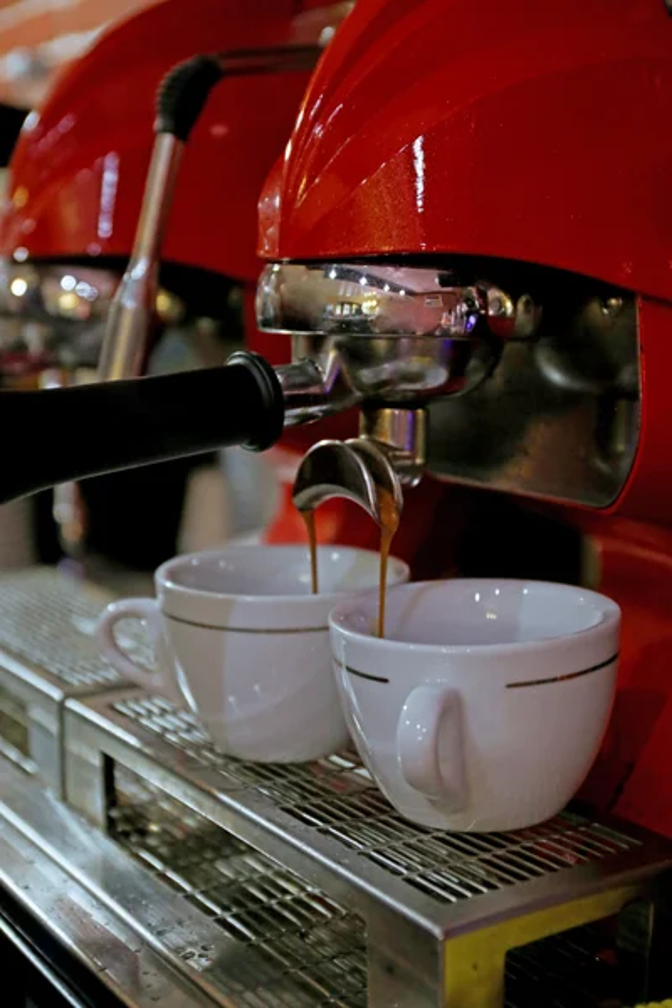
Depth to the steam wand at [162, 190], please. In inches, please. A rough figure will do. 28
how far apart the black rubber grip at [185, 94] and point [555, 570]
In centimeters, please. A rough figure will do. 23
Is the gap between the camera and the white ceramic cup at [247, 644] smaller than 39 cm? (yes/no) No.
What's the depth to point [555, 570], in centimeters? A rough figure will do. 75
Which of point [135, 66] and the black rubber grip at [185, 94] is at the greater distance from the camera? point [135, 66]
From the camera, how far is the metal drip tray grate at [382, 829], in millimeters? 623
